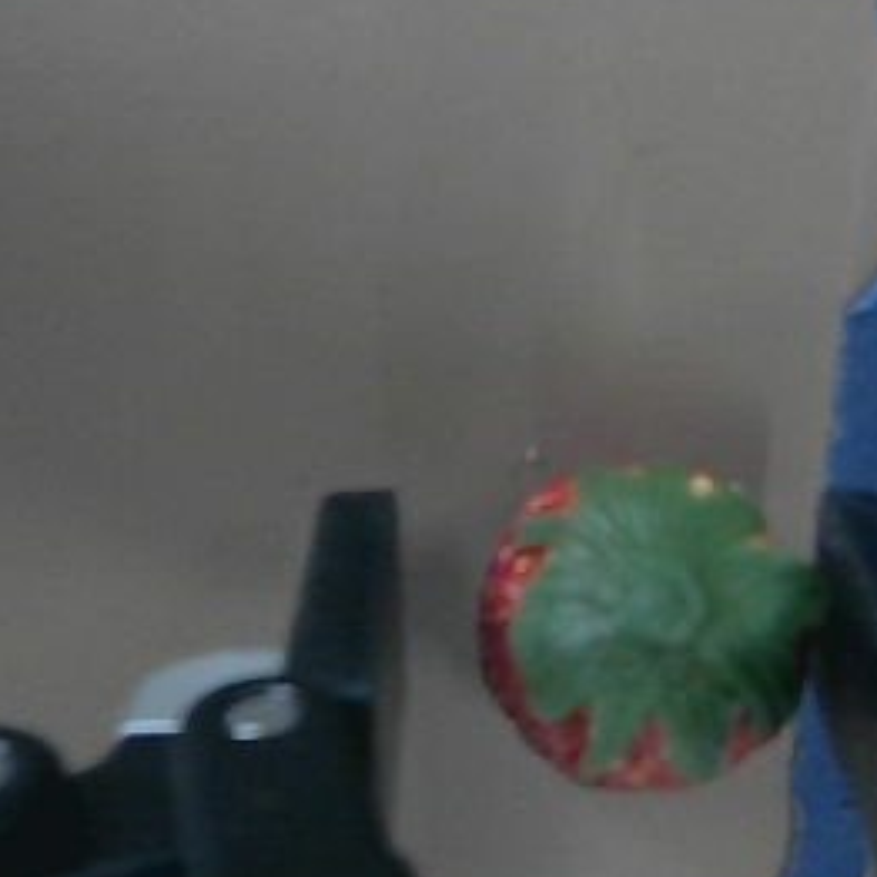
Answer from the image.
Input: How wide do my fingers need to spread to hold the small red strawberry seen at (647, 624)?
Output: Around 0.030 metres
